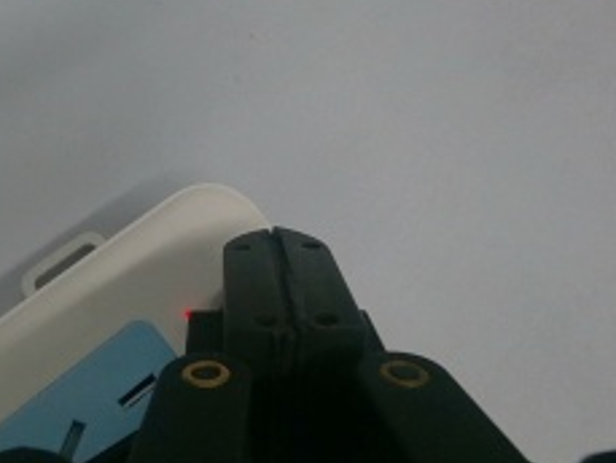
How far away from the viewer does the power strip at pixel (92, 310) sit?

10.0 cm.

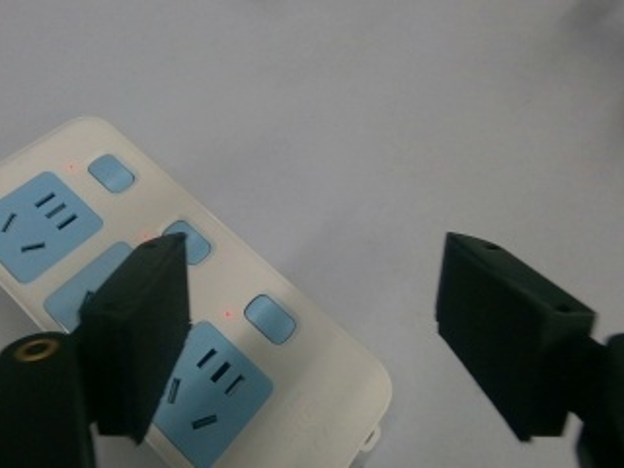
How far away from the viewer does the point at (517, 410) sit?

7.6 cm.

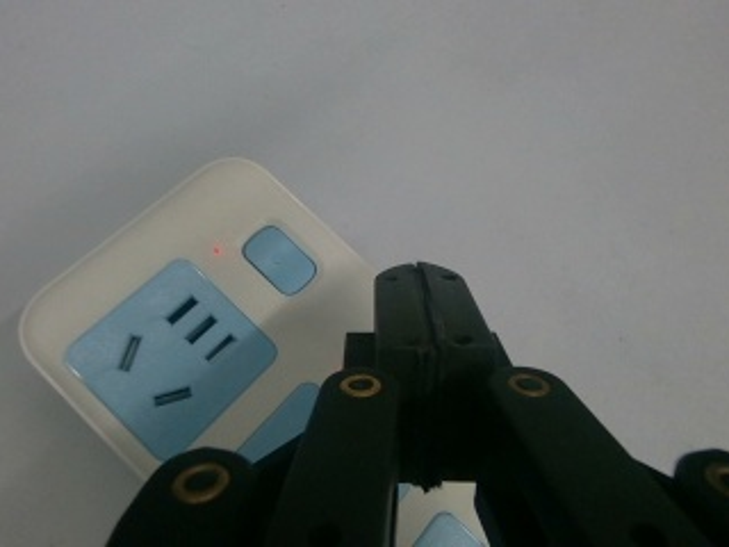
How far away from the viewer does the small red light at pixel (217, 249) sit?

12.0 cm.

